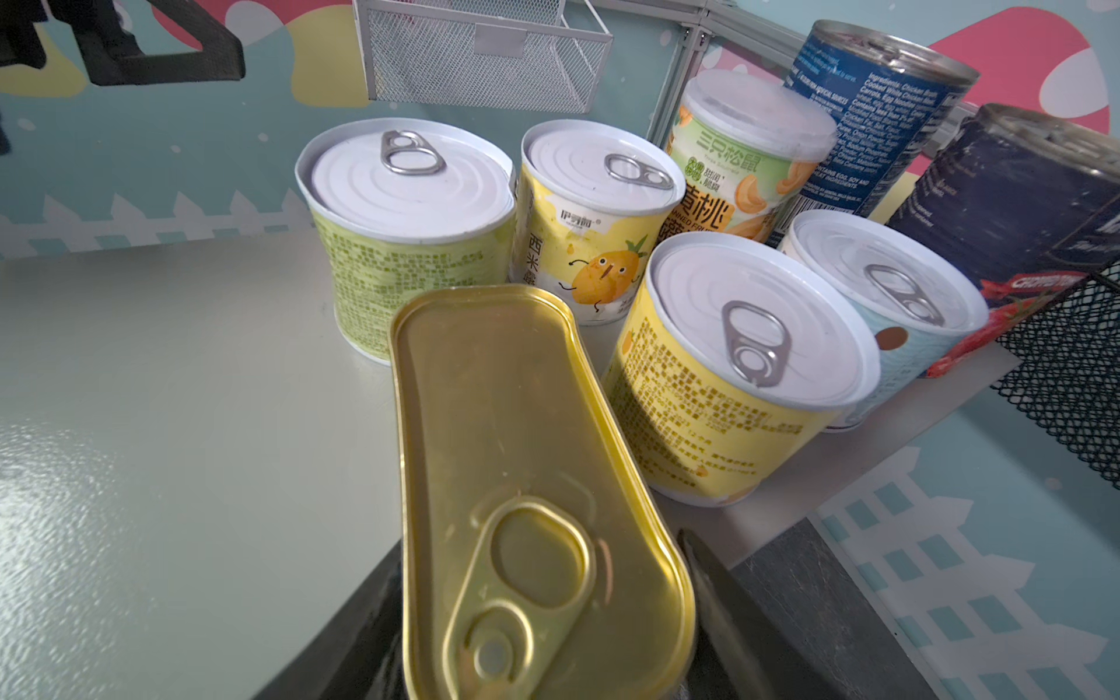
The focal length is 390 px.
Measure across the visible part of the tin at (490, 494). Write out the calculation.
Real size ≈ 5.1 cm
Opposite edges: (402, 497), (645, 489)
Size in the image = √((645 − 402)² + (497 − 489)²) = 243 px
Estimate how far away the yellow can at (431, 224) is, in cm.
12.9
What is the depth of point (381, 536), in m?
0.121
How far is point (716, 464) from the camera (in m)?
0.126
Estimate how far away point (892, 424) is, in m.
0.191
